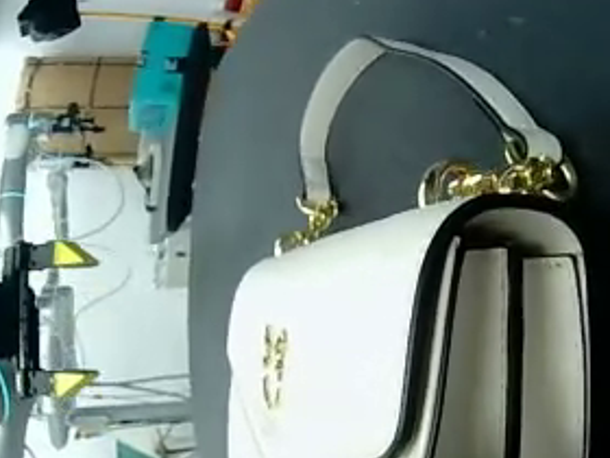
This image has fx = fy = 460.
Work out whether the surface at column 171, row 411 or the surface at column 232, row 16 is the more distant one. surface at column 232, row 16
Work out whether the surface at column 425, row 321 or the surface at column 125, row 411 is the more distant one. surface at column 125, row 411
Work out whether the surface at column 225, row 20 or the surface at column 508, row 358 is the more distant one. surface at column 225, row 20
How far is the surface at column 225, row 25 from me, looking through this camera (metres)? 3.12
I want to know how far the surface at column 225, row 25 is from the surface at column 171, row 411. Give it in metres. 2.59
How far is the surface at column 425, row 321 from the surface at column 225, row 20 (metres)? 3.76
